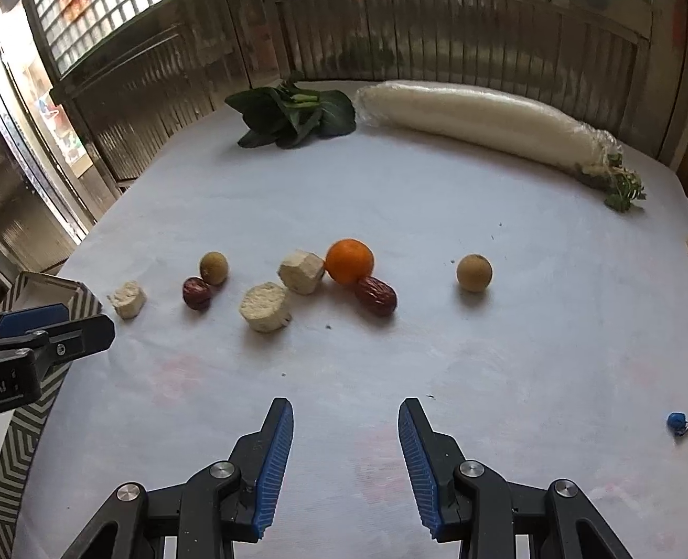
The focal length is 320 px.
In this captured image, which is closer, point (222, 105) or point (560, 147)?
point (560, 147)

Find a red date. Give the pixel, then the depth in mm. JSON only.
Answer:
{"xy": [196, 292], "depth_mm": 215}

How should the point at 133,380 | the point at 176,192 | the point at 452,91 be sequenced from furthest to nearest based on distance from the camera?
the point at 176,192, the point at 452,91, the point at 133,380

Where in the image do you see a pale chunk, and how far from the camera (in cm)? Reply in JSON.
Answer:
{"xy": [128, 299], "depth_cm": 22.5}

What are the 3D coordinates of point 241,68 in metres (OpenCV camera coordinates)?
(-0.202, -0.439, 0.537)

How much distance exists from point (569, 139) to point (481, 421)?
294mm

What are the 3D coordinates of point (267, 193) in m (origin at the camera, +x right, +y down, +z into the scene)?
(-0.074, -0.086, 0.307)

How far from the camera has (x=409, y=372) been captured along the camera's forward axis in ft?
0.570

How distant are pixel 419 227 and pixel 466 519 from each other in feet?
0.710

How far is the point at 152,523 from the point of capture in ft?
0.172

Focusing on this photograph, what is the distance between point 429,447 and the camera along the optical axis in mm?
81

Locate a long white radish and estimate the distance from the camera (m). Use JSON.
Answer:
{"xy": [485, 122], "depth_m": 0.292}

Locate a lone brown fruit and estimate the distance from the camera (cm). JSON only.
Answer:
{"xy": [474, 271], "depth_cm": 19.2}

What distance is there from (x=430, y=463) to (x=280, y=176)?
31.0 centimetres

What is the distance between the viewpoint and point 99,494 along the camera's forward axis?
0.135m

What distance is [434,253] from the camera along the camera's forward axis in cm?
22.8

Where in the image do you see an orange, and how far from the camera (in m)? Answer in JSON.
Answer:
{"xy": [350, 261], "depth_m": 0.201}

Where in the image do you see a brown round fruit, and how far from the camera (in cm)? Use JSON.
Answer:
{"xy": [213, 268], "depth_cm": 22.5}

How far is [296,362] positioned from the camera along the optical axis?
187mm

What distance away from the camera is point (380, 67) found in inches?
18.89

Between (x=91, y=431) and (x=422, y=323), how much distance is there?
0.829ft

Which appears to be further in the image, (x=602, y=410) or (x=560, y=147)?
(x=560, y=147)

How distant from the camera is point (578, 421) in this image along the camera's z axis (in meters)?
0.136
